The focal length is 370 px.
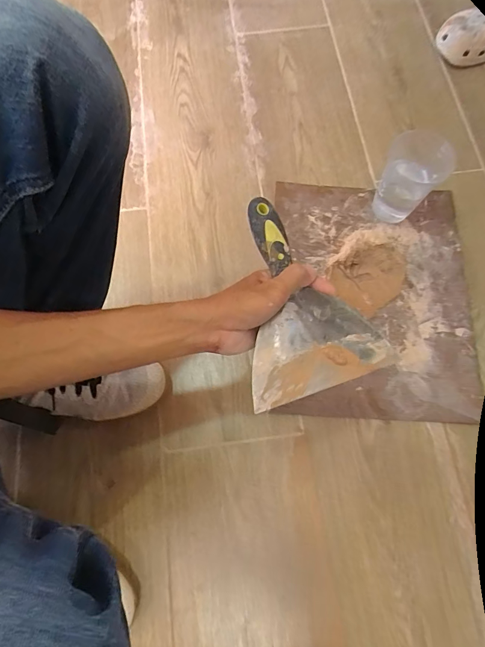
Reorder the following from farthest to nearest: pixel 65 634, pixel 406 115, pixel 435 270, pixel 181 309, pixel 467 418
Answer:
pixel 406 115, pixel 435 270, pixel 467 418, pixel 181 309, pixel 65 634

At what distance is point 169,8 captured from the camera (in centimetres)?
82.7

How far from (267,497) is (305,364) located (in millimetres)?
263

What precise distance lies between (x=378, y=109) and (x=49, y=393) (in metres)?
0.792

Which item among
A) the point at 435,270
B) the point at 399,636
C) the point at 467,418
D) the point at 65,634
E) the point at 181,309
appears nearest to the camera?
the point at 65,634

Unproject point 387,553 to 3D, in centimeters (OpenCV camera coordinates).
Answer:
(19.1, 30.4, 48.8)

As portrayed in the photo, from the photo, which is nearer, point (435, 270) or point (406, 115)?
point (435, 270)

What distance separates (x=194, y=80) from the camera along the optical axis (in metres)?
0.751

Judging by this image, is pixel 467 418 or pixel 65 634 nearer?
pixel 65 634

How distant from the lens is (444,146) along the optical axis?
0.548 metres

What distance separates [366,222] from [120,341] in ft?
1.652

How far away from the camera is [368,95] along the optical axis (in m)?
0.759

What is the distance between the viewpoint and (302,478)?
518 mm

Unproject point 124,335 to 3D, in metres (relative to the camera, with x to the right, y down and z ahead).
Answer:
(-0.101, 0.010, 0.318)

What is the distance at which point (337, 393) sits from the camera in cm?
54.8

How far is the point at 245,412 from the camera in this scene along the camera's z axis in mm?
544

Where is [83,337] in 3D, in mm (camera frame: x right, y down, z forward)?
(-133, 11, 311)

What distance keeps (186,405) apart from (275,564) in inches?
9.40

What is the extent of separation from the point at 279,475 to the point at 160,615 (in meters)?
0.226

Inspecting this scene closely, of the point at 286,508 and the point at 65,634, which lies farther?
the point at 286,508

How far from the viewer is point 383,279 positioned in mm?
613

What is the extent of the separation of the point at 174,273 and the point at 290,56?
1.749 ft

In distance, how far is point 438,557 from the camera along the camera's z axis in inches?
19.21
